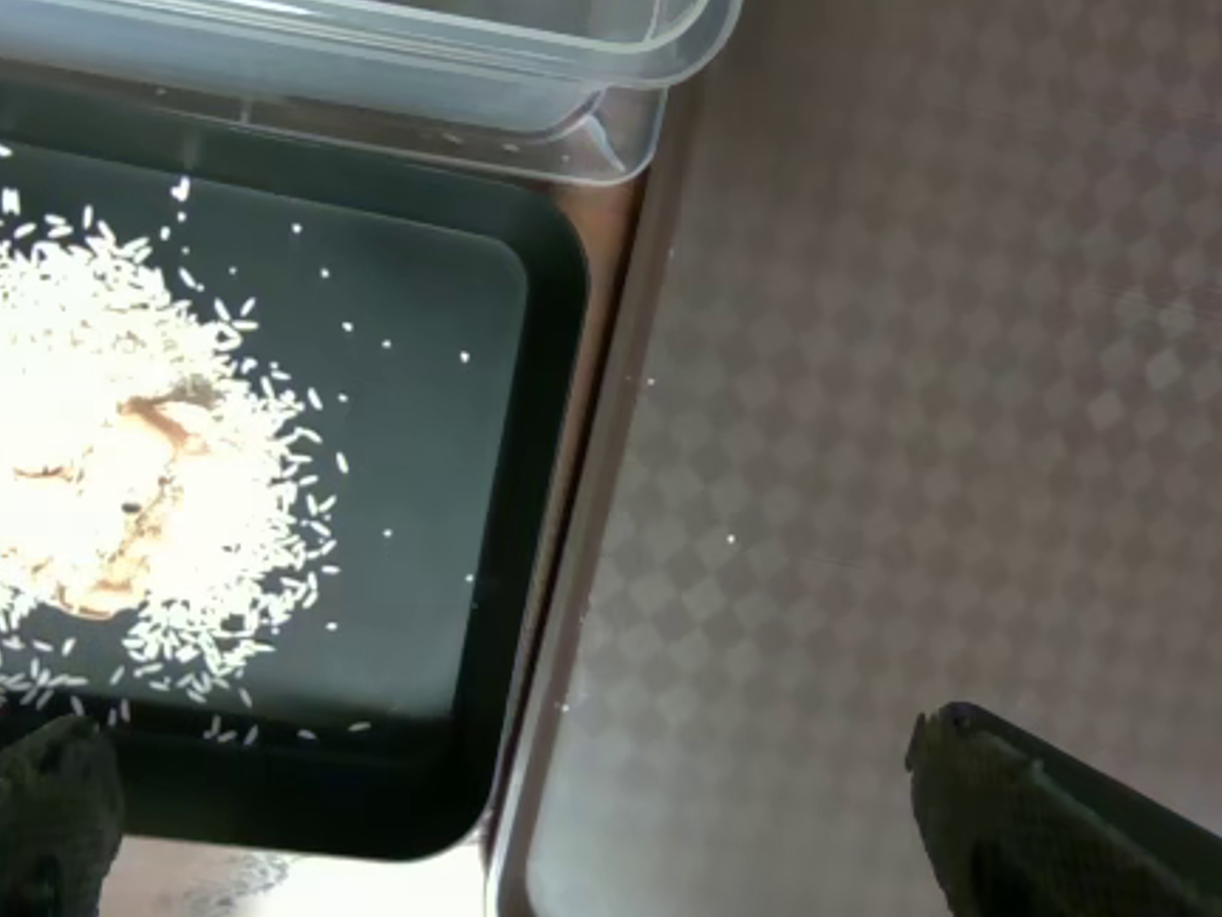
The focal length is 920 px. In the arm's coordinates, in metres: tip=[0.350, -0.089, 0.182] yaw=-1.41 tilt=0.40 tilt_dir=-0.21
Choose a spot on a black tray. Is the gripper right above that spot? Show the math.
Black tray: pixel (439, 244)
Going straight down, the gripper lands at: (409, 494)
Error right in the picture ≈ 0.009 m
Error up in the picture ≈ 0.075 m
Picture right, in the arm's axes = (cos(yaw), sin(yaw)) = (cos(-1.41), sin(-1.41)) = (0.160, -0.987)
Picture up, in the arm's axes = (-sin(yaw), cos(yaw)) = (0.987, 0.160)
Move = error right · picture right + error up · picture up = 0.009 · (0.160, -0.987) + 0.075 · (0.987, 0.160) = (0.075, 0.003) m
Target = tip + move = (0.350, -0.089) + (0.075, 0.003) = (0.425, -0.086) m
Length of the move = √(0.075² + 0.003²) = 0.075 m
Lined up (within 0.02 m)? 0.075 ≥ 0.02, so no
